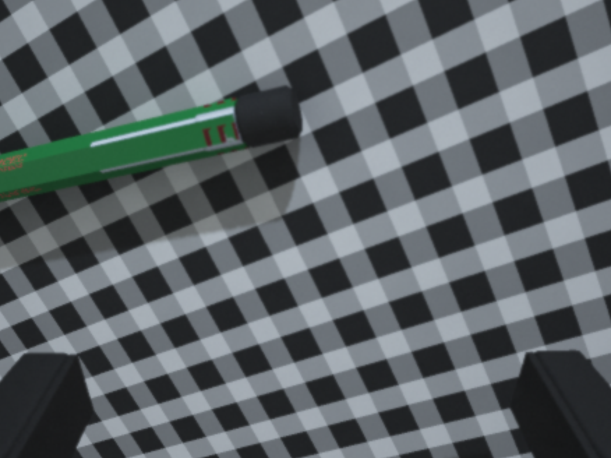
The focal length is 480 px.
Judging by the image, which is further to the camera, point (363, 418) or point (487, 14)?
point (363, 418)

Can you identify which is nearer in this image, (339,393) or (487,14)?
(487,14)

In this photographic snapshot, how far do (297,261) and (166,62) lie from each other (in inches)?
2.02

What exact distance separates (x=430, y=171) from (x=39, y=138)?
8.8cm

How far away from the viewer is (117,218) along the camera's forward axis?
11.3 cm

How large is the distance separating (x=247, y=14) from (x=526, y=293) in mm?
82

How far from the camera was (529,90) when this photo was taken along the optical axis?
90mm

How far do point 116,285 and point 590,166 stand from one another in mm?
110

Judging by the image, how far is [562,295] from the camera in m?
0.102

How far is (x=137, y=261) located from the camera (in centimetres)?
11.6

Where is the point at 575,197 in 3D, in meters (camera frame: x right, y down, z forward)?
(0.054, -0.006, 0.095)

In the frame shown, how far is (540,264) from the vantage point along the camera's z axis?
0.101 m

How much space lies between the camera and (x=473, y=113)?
9.3 centimetres

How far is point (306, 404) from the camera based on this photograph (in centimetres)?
12.3

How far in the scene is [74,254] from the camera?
0.389ft

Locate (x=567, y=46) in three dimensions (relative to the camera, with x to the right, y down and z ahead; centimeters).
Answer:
(4.7, -3.3, 8.6)

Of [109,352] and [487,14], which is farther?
[109,352]
